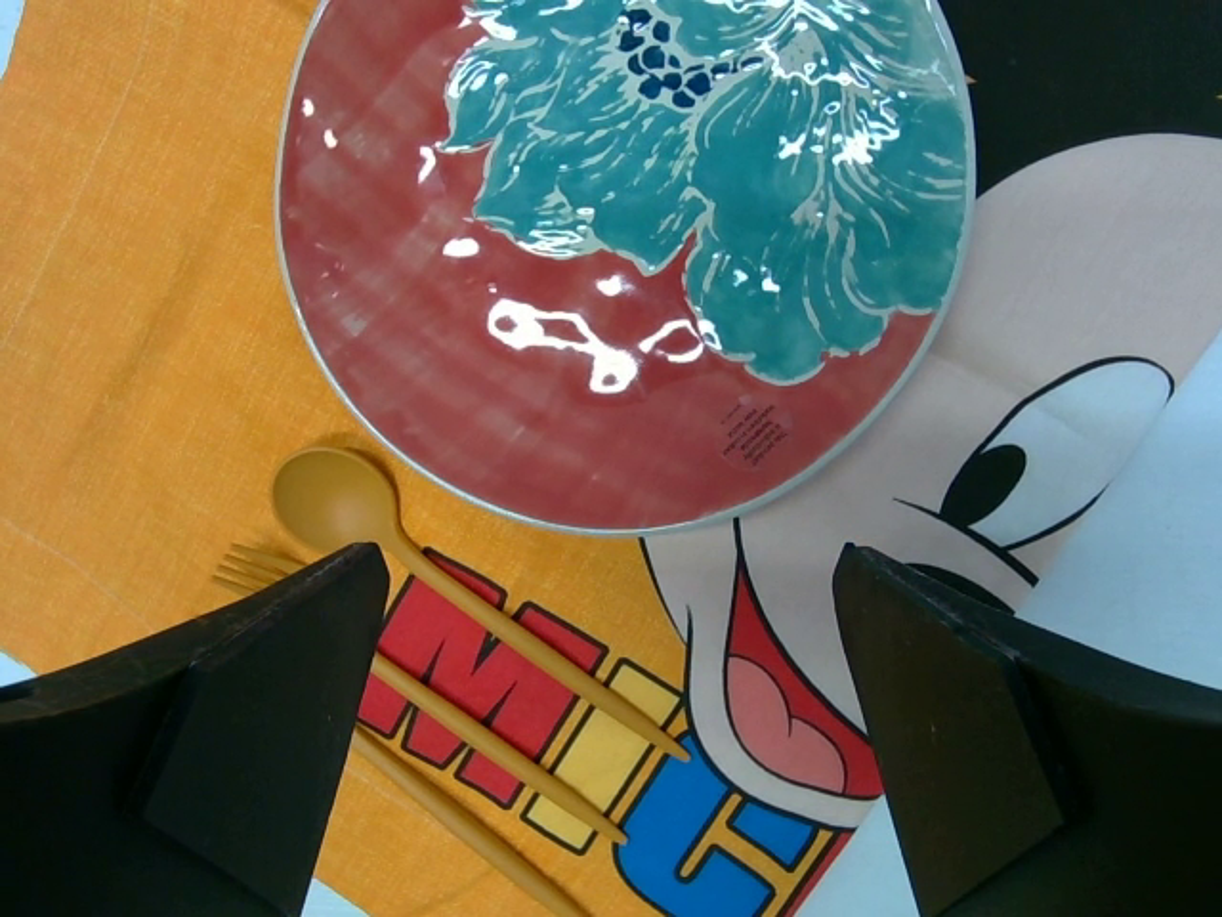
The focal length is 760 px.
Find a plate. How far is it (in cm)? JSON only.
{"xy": [617, 253], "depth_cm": 24.7}
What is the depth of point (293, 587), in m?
0.117
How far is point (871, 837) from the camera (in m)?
0.258
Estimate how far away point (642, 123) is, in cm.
24.2
